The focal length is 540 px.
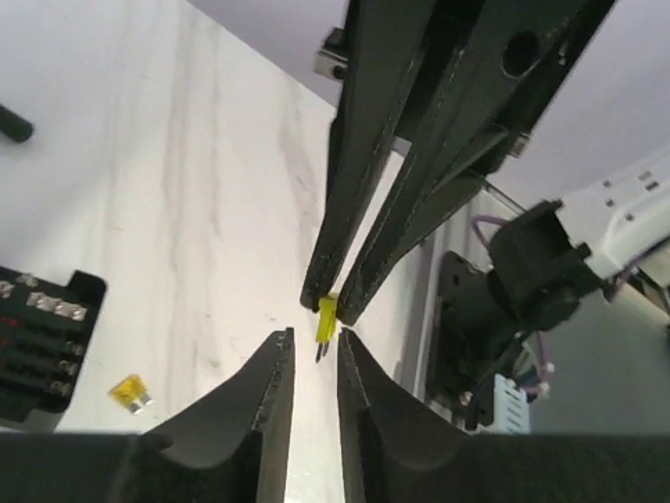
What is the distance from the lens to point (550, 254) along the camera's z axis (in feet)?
1.43

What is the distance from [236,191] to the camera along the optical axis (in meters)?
0.48

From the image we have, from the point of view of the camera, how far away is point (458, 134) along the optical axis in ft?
0.46

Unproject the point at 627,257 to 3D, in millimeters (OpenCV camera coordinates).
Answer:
(222, 5, 417)

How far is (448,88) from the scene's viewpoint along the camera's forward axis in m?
0.14

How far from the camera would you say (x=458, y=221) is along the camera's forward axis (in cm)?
67.0

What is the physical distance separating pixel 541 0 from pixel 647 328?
0.77 meters

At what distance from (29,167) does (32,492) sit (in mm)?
403

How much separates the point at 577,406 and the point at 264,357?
54.3 centimetres

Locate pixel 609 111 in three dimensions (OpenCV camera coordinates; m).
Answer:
(0.349, -0.177, 0.706)

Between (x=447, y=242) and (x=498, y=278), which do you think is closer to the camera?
(x=498, y=278)

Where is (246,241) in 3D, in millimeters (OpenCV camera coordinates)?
(-74, -8, 451)

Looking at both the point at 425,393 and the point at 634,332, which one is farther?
the point at 634,332

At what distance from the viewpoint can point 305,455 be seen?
0.36m

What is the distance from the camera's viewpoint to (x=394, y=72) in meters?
0.14

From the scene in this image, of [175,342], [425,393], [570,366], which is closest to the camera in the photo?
[175,342]

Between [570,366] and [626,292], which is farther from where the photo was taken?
[626,292]

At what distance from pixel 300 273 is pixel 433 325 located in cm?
14.4

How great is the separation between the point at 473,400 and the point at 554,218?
16.4 cm

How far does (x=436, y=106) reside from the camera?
14.0 cm

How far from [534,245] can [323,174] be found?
0.23 meters

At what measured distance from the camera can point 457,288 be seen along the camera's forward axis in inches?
21.84

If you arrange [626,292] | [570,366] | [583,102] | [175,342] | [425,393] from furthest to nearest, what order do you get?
[626,292] → [583,102] → [570,366] → [425,393] → [175,342]
